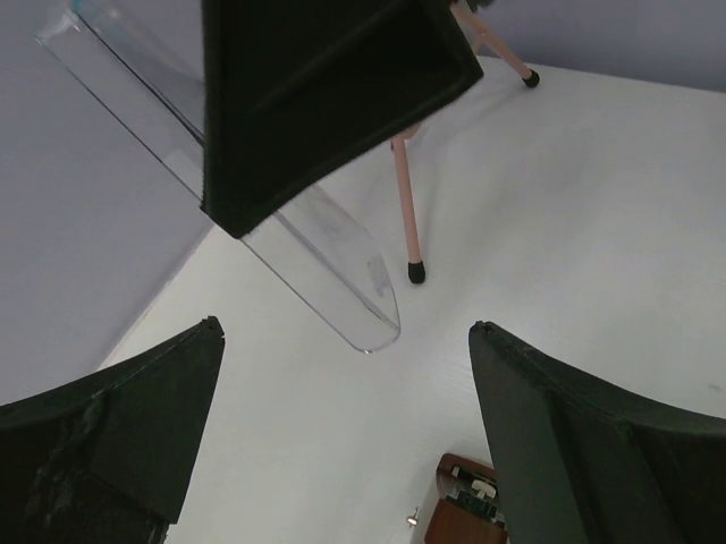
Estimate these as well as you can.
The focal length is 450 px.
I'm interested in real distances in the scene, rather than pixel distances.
Distance, point [312, 22] to point [607, 399]? Answer: Somewhere around 98 mm.
What is the distance between the camera and point [555, 257]? Answer: It's roughly 502 mm from the lens.
Tell me the distance between the camera and point [607, 399]. Answer: Its depth is about 82 mm.
